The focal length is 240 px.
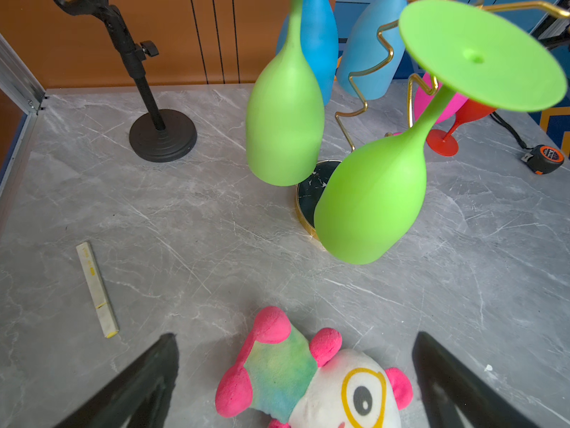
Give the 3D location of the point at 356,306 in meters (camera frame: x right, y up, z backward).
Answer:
(0.106, -0.126, -0.348)

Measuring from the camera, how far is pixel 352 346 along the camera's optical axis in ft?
1.066

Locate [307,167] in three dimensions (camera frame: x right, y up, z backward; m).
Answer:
(0.024, 0.046, -0.251)

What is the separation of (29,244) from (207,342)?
0.936 ft

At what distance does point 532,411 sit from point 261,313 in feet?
1.257

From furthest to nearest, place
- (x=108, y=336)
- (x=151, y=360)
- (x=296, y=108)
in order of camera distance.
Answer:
(x=108, y=336) > (x=296, y=108) > (x=151, y=360)

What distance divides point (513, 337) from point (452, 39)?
1.428 feet

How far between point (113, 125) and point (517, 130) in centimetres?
90.6

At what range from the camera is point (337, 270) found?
37.0cm

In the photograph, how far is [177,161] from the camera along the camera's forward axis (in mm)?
437

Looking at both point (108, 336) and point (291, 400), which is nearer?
point (291, 400)

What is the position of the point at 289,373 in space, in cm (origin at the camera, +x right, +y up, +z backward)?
(0.5, -15.5, -25.1)

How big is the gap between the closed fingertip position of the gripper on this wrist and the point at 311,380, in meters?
0.192

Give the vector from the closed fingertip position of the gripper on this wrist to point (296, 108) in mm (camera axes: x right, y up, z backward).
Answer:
(6, 131, -104)

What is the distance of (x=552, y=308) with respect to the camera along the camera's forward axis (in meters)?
0.369

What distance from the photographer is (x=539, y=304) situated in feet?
1.217

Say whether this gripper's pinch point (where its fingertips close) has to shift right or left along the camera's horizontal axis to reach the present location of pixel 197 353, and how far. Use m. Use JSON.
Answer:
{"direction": "left", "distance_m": 0.113}

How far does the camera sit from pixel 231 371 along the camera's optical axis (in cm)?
25.3

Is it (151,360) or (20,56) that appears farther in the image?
(20,56)

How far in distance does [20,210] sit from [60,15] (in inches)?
12.49

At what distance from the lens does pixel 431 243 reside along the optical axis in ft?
1.324

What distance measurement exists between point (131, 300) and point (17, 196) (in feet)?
0.812

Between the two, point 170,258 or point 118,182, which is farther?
point 118,182

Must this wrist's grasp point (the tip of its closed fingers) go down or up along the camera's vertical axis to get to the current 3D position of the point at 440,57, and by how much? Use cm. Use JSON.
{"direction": "up", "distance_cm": 11.0}

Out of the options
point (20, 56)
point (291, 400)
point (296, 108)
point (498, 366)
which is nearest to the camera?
point (296, 108)

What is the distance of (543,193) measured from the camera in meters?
0.480

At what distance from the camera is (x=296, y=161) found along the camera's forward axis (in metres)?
0.234
